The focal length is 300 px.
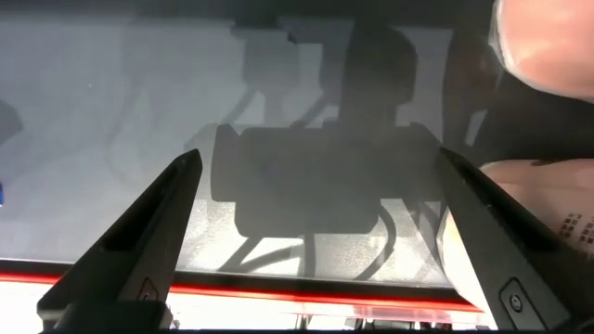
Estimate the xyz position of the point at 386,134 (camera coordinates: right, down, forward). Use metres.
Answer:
(0.046, -0.019, 0.155)

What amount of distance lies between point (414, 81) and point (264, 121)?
7.9 centimetres

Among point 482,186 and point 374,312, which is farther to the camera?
point 374,312

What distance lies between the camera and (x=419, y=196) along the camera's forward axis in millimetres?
156

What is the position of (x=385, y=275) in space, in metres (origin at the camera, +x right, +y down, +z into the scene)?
(0.047, 0.055, 0.159)

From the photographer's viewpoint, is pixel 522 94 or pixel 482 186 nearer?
pixel 482 186

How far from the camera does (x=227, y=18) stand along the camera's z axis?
153mm

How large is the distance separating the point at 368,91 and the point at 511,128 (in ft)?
0.249

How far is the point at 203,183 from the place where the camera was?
0.514ft

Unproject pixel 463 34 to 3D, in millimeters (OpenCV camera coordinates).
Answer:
(82, -67, 149)

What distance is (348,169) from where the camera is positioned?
15.6 centimetres

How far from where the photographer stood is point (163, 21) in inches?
6.02

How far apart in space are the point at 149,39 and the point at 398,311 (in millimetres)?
191

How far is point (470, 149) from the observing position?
155 mm

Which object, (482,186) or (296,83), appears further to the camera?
(296,83)

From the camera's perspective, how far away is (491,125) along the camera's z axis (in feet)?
0.507

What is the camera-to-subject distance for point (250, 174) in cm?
15.6

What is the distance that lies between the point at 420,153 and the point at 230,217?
103mm

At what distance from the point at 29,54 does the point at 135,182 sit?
0.277 ft

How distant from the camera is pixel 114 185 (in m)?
0.157

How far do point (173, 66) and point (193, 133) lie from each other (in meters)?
0.035
